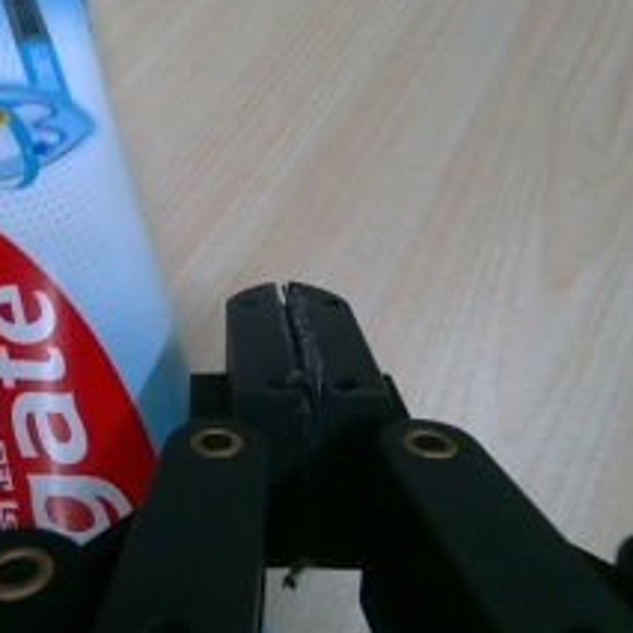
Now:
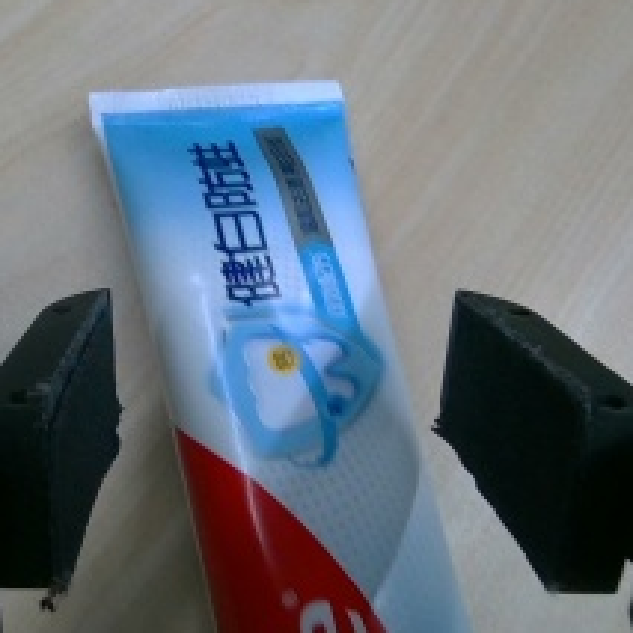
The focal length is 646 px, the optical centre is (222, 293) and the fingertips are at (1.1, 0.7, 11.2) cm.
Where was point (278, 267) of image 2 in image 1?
out of view
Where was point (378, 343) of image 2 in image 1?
[89, 108]
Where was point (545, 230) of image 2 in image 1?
[272, 65]
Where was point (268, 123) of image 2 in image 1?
out of view
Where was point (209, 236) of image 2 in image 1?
out of view
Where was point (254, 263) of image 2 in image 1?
out of view
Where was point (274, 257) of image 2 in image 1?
out of view
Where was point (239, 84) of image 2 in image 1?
out of view
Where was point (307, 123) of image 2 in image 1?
out of view
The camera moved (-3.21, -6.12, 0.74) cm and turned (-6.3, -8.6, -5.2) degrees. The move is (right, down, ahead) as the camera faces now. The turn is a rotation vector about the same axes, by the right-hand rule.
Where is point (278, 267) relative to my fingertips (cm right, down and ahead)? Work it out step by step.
Same point in image 1: out of view, so can't triangulate
Estimated depth ≈ 12.2 cm
Right of the camera = (x − centre x) × depth / focal length = (278 − 222) × 12.2 / 646 = 1.1 cm
Down from the camera = (y − centre y) × depth / focal length = (267 − 293) × 12.2 / 646 = -0.5 cm
Offset = (right, down, depth) − fingertips = (1.1, -0.5, 12.2) − (1.1, 0.7, 11.2) = (0.0, -1.2, 1.0) cm
Would closing now pinch that exact spot? maybe
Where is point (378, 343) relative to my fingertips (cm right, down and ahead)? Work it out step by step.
Same point in image 1: (89, 108)
Lens distortion: small
Without the rotation = (89, 108) rotated by (6.3, 8.6, 5.2) degrees = (205, 25)
Disparity in y = 25 − 343 = -318 px
Pixels from centre = 25 − 293 = -268 px
Depth = (focal length × move down − pixels from centre × move ahead) / disparity = (646 × (-6.12) − (-268) × 0.74) / (-318) = (-3953.52 − (-198.32)) / (-318) = -3755.2 / (-318) = 11.8 cm
Right of the camera = (x − centre x) × depth / focal length = (378 − 222) × 11.8 / 646 = 2.8 cm
Down from the camera = (y − centre y) × depth / focal length = (343 − 293) × 11.8 / 646 = 0.9 cm
Offset = (right, down, depth) − fingertips = (2.8, 0.9, 11.8) − (1.1, 0.7, 11.2) = (1.7, 0.2, 0.6) cm
Would closing now pinch that exact spot? yes
